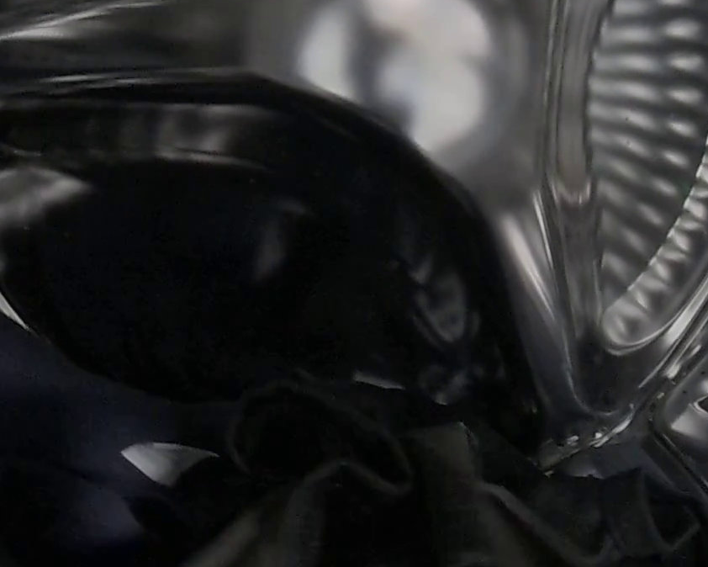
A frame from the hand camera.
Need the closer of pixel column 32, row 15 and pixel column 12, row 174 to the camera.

Should be pixel column 32, row 15.

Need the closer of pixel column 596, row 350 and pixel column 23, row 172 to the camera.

Should be pixel column 23, row 172.

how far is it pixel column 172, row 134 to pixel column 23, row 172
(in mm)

82 mm

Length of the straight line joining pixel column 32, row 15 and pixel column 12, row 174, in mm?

Approximately 73 mm.

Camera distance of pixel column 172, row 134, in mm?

Roughly 155 mm.

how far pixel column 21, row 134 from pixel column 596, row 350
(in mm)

About 307 mm apart.

